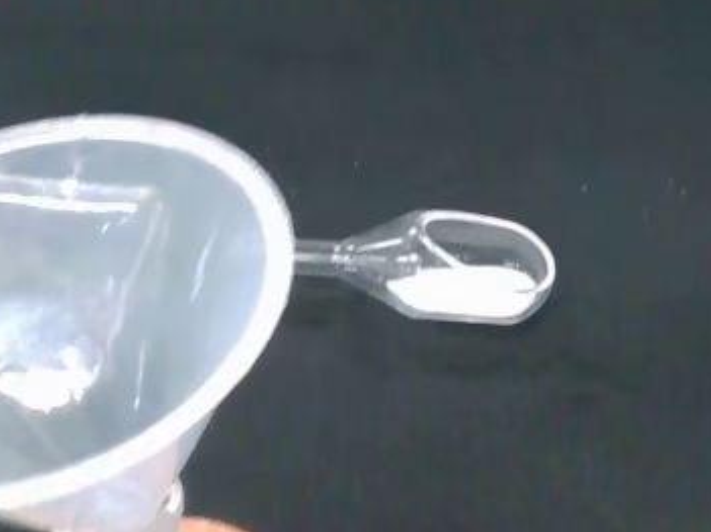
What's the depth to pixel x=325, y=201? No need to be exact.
Depth: 45 centimeters.
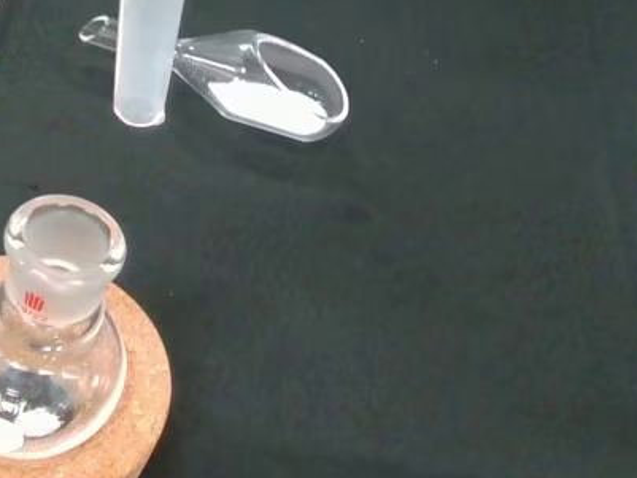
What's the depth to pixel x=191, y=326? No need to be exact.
Depth: 32 centimeters.
